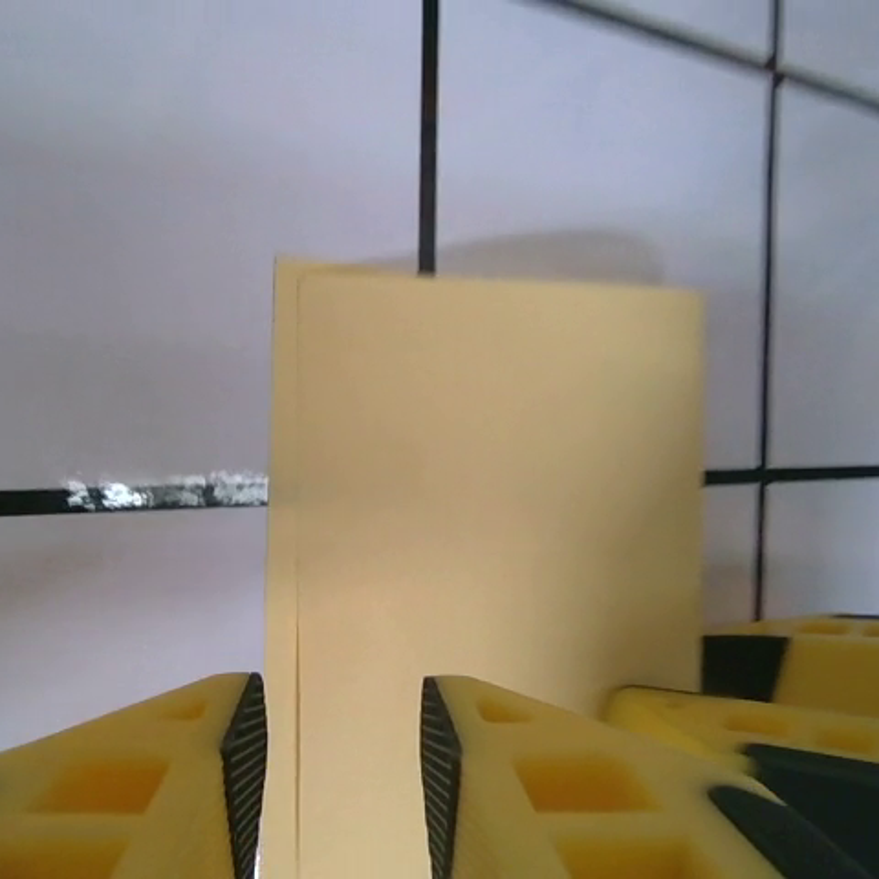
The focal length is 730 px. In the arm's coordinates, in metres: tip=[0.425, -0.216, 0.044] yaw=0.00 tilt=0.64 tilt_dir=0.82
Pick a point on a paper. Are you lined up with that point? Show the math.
Paper: pixel (489, 440)
Going straight down, the gripper lands at: (251, 640)
Gap right in the picture: about 0.048 m
Gap up in the picture: about 0.035 m
Picture right, in the arm's axes = (cos(yaw), sin(yaw)) = (cos(0.00), sin(0.00)) = (1.000, 0.000)
Picture up, in the arm's axes = (-sin(yaw), cos(yaw)) = (0.000, 1.000)
Move = gap right * picture right + gap up * picture up = 0.048 * (1.000, 0.000) + 0.035 * (0.000, 1.000) = (0.048, 0.035) m
Goal = tip + move = (0.425, -0.216) + (0.048, 0.035) = (0.473, -0.181) m
Distance to move = sqrt(0.048^2 + 0.035^2) = 0.059 m
Lined up (within 0.02 m)? 0.059 >= 0.02, so no
